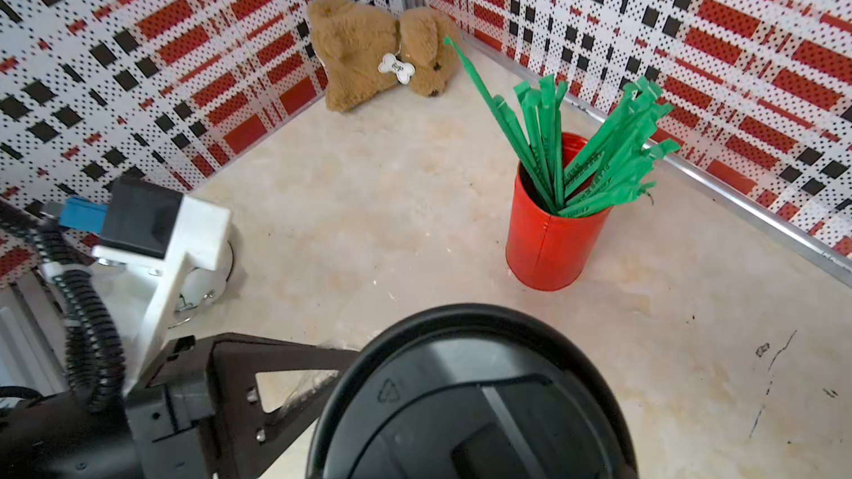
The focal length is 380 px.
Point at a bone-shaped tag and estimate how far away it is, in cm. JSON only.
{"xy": [404, 70], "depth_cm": 59.3}
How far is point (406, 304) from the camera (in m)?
0.495
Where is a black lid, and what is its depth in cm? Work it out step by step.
Pixel: (471, 442)
Edge pixels: (310, 465), (619, 465)
Apparent size = 619 - 310 = 309 px
Physical size ~ 7.0 cm
Depth = focal length * physical size / apparent size = 380 * 7.0 / 309 = 8.6 cm
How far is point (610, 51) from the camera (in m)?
0.570
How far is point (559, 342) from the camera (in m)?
0.094
